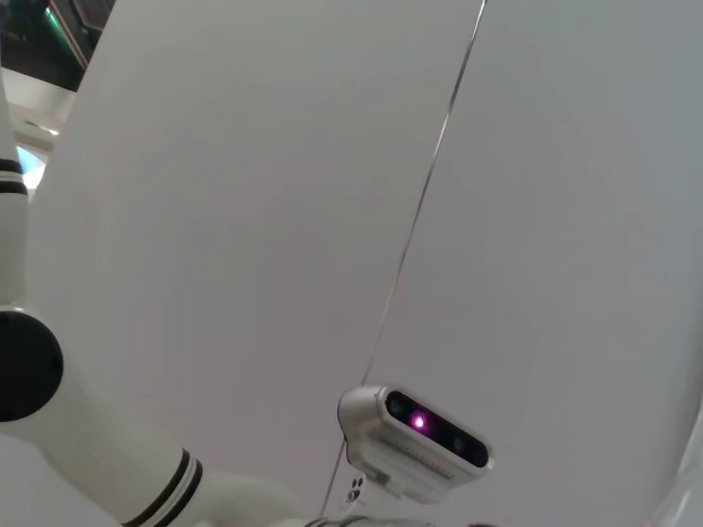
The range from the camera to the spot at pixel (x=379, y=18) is 75 cm.
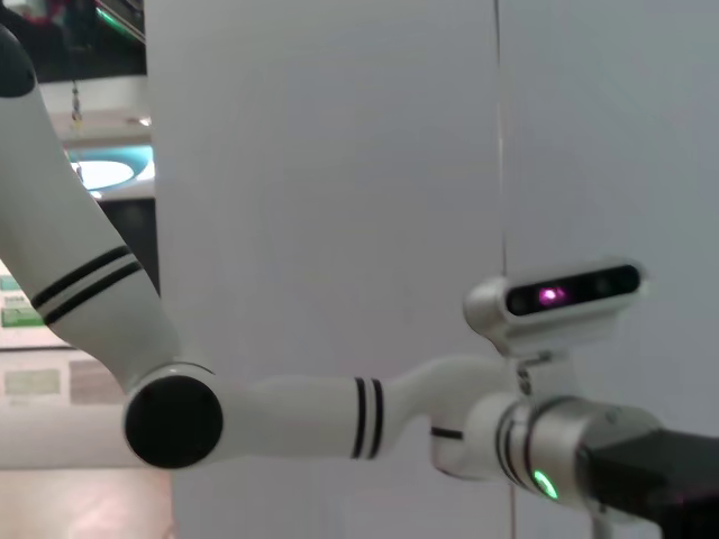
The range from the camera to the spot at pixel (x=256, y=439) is 46 cm.
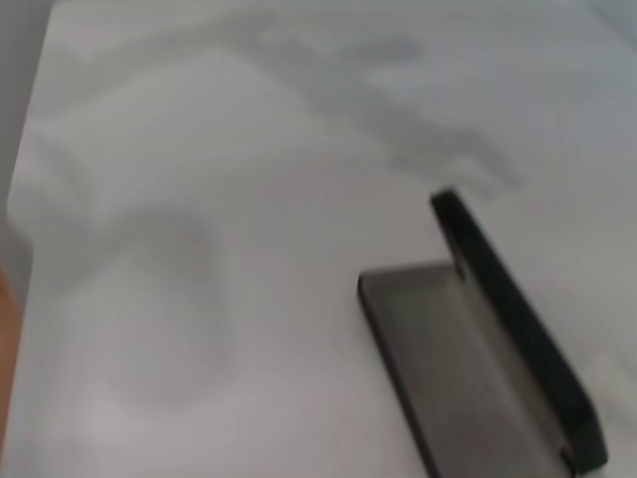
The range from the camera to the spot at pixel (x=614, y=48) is 70 cm.
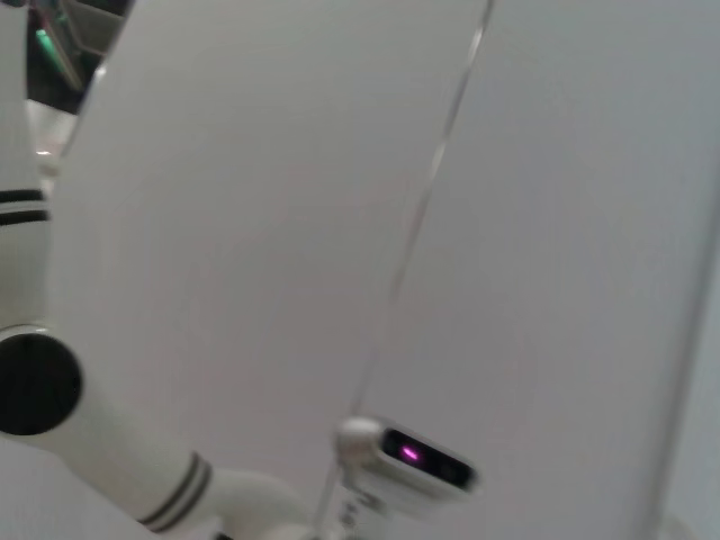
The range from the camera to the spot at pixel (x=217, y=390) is 68 cm.
